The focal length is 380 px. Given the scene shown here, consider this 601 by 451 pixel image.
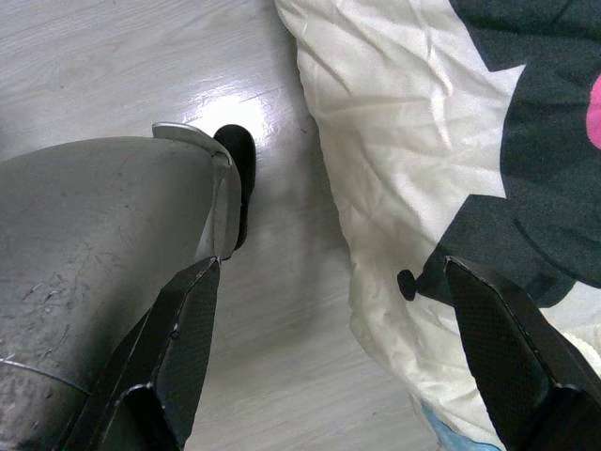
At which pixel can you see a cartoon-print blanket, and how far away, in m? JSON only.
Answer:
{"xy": [423, 121], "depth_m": 0.170}

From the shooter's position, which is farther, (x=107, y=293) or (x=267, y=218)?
(x=267, y=218)

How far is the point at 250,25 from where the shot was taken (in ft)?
1.879

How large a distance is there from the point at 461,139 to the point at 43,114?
60.7 cm

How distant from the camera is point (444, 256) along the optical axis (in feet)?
0.588

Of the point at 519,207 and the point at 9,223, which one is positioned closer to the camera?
the point at 9,223

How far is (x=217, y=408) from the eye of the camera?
0.688 meters

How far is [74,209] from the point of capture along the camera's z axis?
4.36 inches

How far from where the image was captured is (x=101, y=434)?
6.1 centimetres

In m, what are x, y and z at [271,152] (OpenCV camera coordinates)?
(-0.046, -0.108, 0.605)

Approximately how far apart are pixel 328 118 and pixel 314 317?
0.509 m

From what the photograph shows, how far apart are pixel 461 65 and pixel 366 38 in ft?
0.156

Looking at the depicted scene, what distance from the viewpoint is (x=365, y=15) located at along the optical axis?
0.176 metres

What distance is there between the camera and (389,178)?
191 millimetres

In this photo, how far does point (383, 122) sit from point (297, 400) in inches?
25.46

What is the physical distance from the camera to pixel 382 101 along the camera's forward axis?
0.600 feet

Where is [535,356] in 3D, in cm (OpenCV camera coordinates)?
(4.4, 2.5, 7.1)

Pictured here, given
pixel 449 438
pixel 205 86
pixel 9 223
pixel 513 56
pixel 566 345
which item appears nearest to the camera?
pixel 566 345
